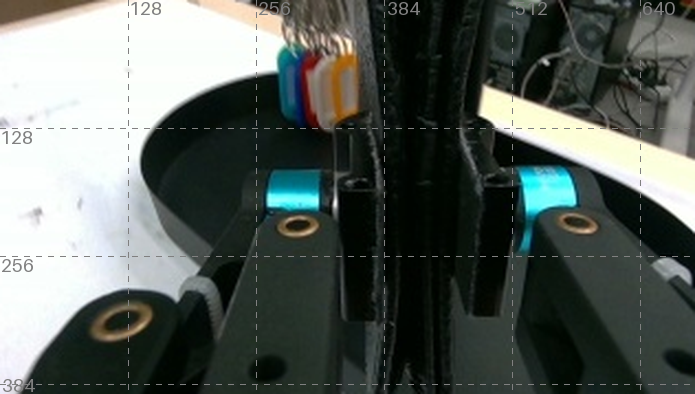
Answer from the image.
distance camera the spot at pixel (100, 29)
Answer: about 478 millimetres
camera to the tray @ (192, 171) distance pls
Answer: about 287 millimetres
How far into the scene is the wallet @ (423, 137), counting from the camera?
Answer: about 89 millimetres
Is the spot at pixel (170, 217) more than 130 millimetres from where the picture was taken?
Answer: yep
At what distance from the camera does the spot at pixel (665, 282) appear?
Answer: about 60 millimetres
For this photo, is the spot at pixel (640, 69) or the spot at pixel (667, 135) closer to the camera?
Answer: the spot at pixel (667, 135)
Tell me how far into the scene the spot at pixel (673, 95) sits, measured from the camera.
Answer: about 1446 millimetres
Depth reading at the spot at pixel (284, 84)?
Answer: about 296 millimetres
